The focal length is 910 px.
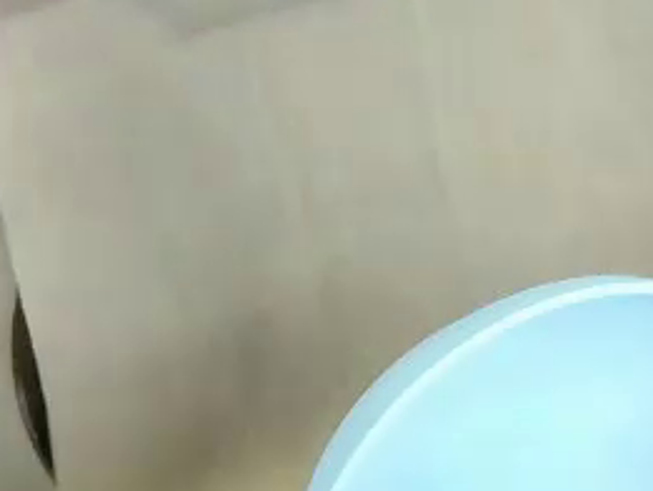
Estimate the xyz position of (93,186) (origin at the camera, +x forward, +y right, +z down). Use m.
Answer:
(0.422, -0.110, -0.028)

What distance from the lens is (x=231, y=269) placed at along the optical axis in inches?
16.74

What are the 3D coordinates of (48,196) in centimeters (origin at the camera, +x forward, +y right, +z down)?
(41.9, -13.2, -2.4)

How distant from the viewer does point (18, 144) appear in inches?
16.59

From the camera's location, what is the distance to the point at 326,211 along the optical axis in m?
0.429

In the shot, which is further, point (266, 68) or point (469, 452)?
point (266, 68)

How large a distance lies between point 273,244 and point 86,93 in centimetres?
11.7

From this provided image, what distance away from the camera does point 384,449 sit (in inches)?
5.56

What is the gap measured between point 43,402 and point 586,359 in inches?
13.16

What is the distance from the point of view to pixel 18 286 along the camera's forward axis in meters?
0.416

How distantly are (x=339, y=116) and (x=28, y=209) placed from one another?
0.154 meters

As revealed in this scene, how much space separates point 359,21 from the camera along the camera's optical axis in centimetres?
43.2

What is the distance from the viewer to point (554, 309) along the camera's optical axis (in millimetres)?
134

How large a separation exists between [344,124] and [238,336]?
112mm

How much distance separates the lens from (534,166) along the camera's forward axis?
0.435 metres

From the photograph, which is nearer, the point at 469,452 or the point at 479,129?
the point at 469,452

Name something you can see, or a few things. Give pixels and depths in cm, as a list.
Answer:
- mat [419, 146]: 43.3 cm
